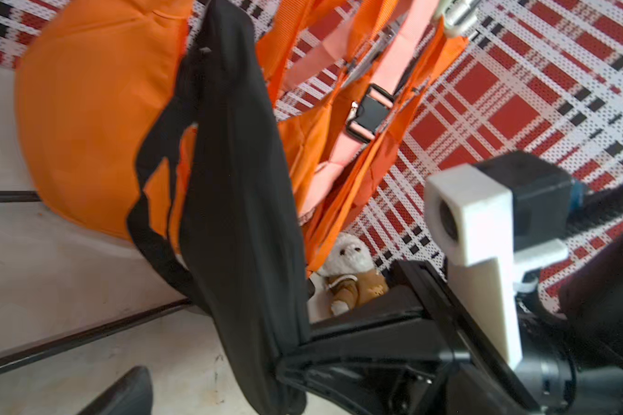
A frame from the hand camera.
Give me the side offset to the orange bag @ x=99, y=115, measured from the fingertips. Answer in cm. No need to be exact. 14 centimeters to the left
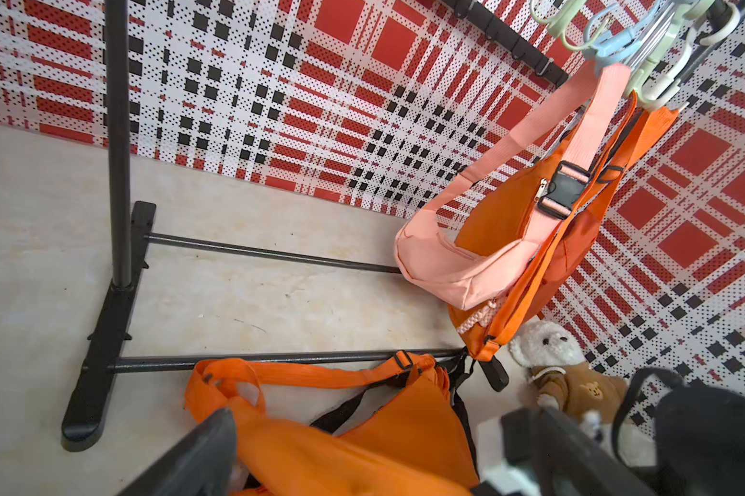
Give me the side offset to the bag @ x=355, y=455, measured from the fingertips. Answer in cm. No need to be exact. 2 centimeters to the left
